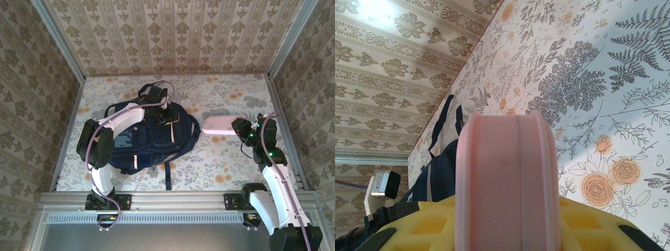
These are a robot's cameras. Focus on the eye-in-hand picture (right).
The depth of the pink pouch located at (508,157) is 6.3 centimeters.
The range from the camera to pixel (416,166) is 81.1 centimeters.
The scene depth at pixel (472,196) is 6.0 centimeters.
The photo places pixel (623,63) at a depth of 24.2 centimeters.
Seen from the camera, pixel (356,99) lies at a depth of 63.7 centimeters.
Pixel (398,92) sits 65.7 centimeters from the camera.
